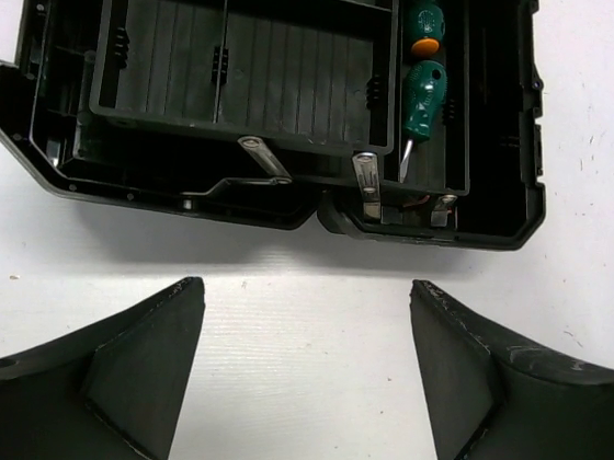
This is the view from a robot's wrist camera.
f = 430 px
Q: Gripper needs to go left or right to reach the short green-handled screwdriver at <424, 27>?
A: right
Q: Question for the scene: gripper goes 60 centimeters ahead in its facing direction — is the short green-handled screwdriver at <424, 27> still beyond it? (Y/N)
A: N
